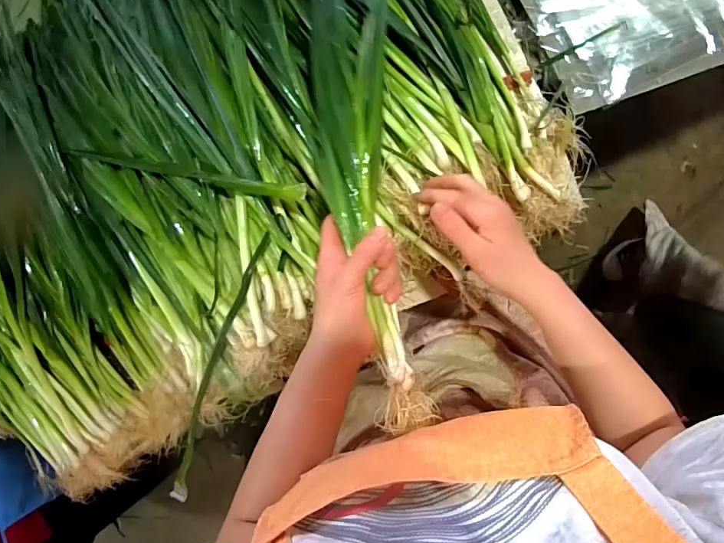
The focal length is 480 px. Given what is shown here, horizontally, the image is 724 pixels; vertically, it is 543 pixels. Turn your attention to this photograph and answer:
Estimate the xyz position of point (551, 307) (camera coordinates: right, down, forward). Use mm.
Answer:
(164, 33, 390)

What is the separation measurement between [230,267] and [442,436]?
0.30m

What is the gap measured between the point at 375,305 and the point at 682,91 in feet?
4.34

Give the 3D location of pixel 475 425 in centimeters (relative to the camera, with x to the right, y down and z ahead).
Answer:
(8.1, 11.3, 32.7)

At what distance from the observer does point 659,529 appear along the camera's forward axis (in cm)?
18.7

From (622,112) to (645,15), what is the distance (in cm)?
115.6

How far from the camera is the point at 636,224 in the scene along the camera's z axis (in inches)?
47.84

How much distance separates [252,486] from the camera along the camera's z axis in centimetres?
39.8

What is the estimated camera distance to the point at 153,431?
61.6cm

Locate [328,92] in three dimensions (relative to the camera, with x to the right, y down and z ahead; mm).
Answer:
(-30, -158, 397)

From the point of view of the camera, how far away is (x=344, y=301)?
378mm

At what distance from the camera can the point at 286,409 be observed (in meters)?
0.40

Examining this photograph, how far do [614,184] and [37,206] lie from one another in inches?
55.38

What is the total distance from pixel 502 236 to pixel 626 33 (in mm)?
369

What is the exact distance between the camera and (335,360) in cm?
38.8

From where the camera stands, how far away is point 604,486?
23.0 cm

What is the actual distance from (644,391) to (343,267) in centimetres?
29.4

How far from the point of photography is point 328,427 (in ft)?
1.32
